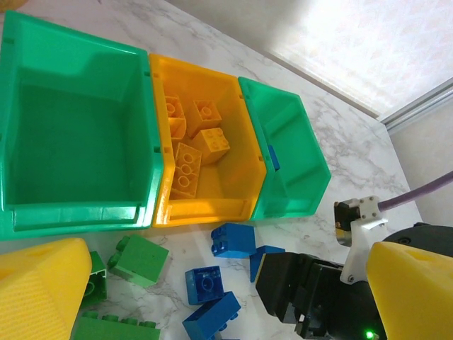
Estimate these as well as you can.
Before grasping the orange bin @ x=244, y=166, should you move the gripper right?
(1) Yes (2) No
1
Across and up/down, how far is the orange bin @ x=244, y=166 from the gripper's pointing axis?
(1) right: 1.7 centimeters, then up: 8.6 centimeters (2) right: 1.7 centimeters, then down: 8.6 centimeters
2
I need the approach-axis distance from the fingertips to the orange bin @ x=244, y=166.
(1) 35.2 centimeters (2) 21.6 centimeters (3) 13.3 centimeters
2
